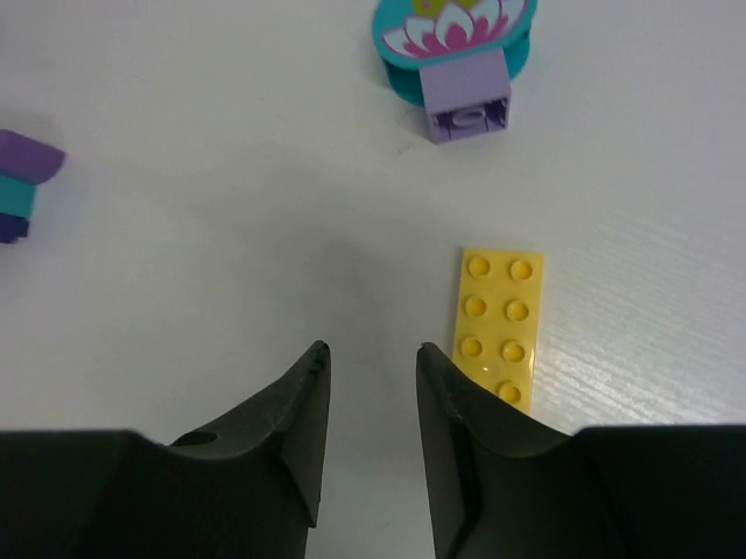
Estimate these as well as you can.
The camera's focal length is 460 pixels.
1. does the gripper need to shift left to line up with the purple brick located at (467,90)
No.
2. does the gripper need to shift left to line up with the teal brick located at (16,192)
Yes.
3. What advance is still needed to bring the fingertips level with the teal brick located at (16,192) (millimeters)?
About 113 millimeters, forward only.
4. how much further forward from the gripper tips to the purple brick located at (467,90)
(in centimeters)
About 8.3 centimeters, forward only.
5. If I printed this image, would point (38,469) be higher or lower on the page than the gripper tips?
Point (38,469) is lower in the image.
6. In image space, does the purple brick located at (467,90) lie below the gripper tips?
No.
